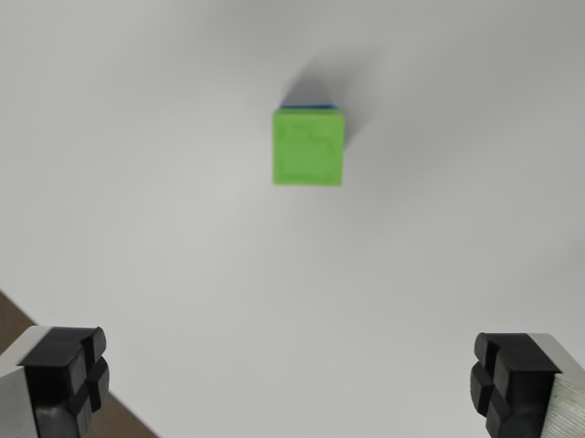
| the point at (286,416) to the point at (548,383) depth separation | 46.8 centimetres |
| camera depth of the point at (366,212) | 47.6 centimetres |
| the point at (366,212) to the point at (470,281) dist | 13.8 centimetres |
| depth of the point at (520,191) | 46.7 centimetres |
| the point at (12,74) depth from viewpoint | 43.9 centimetres |
